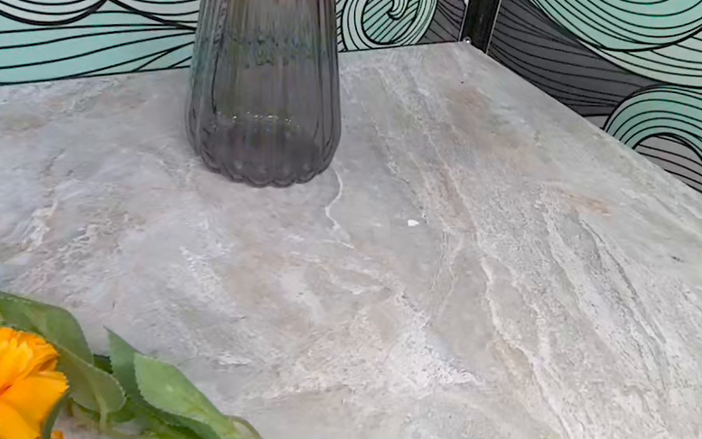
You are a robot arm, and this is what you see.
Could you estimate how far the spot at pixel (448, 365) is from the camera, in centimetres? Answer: around 34.4cm
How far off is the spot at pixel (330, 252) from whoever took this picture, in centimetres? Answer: around 41.3cm
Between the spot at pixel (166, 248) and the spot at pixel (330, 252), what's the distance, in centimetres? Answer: around 9.5cm
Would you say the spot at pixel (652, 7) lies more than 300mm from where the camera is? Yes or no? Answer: yes
